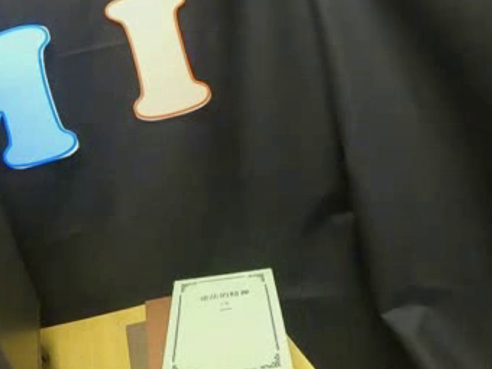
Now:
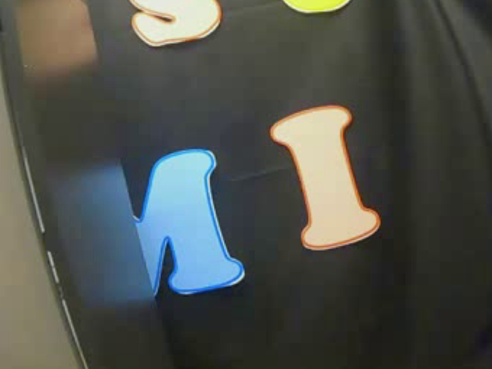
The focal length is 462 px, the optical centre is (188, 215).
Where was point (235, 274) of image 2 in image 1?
[69, 145]
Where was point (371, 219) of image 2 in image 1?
[202, 91]
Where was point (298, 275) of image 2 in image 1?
[132, 146]
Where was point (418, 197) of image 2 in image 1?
[251, 75]
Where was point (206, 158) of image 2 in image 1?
[40, 33]
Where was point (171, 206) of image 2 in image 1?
[5, 81]
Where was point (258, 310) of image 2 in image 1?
[93, 182]
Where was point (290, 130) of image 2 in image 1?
[123, 9]
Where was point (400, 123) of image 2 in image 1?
[234, 7]
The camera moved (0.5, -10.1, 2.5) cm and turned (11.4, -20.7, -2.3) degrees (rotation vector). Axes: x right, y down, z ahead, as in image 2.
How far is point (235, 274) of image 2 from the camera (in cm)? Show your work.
Match in image 1: (69, 145)
Lens distortion: too large to triangulate
Depth ≈ 90.7 cm
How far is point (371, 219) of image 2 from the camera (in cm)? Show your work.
Match in image 1: (202, 91)
Lens distortion: too large to triangulate
Depth ≈ 88.8 cm
